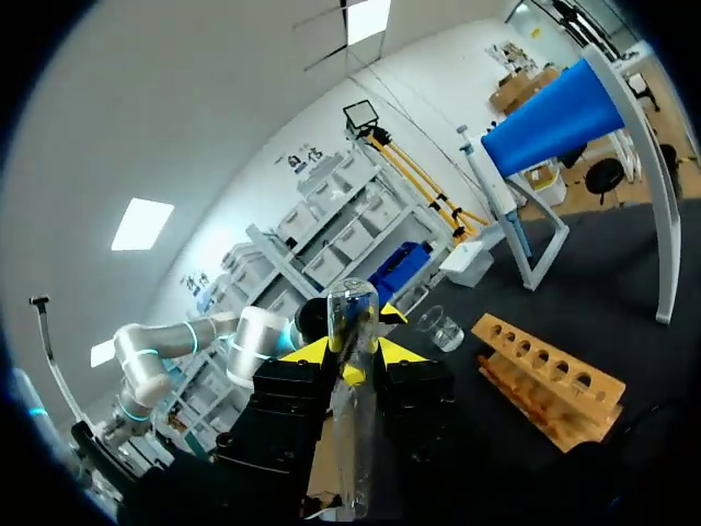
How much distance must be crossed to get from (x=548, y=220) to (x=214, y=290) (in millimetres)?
2383

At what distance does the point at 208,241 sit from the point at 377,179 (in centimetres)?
209.4

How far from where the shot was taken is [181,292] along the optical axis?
2.429 m

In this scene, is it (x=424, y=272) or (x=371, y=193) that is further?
(x=424, y=272)

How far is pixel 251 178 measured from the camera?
2363mm

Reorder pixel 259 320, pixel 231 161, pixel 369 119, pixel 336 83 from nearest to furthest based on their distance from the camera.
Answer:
pixel 259 320 < pixel 369 119 < pixel 231 161 < pixel 336 83

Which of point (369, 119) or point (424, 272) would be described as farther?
point (424, 272)

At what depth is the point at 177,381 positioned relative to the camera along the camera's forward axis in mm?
2112

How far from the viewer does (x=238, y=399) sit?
2.420 metres

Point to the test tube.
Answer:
(353,418)

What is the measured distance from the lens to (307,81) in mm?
1909

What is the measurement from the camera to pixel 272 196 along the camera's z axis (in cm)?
237.1

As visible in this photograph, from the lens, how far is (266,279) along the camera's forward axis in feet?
6.111

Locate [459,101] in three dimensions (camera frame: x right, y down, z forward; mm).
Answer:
(1364, -2024, 2302)

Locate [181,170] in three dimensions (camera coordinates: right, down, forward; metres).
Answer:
(-1.605, -0.789, 1.575)

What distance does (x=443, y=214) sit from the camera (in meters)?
1.687

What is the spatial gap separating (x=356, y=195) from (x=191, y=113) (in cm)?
170.9

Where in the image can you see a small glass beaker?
[439, 326]

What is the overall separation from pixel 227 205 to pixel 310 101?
1.580m
